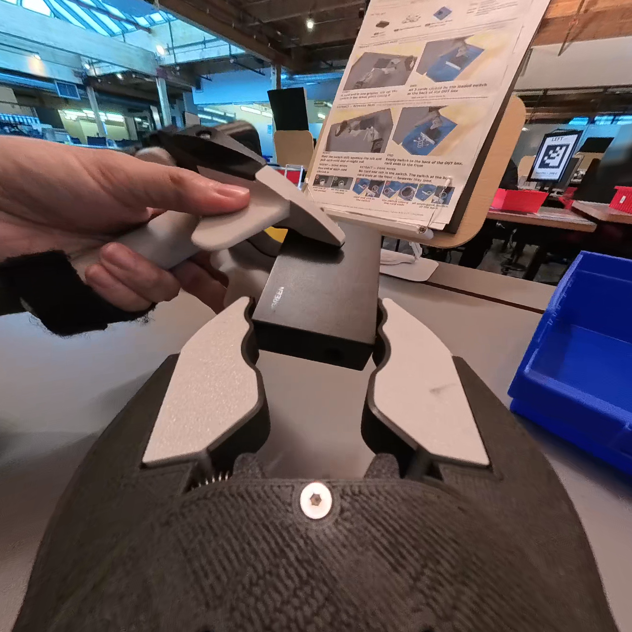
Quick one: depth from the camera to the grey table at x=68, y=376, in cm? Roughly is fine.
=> 24 cm.
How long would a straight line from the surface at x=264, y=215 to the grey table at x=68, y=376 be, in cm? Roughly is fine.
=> 25 cm.
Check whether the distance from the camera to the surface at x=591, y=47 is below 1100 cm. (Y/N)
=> Y.
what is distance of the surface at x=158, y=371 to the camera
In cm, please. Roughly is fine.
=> 8 cm.
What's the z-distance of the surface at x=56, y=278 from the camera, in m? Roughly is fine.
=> 0.13 m.
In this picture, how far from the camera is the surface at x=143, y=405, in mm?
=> 72 mm.
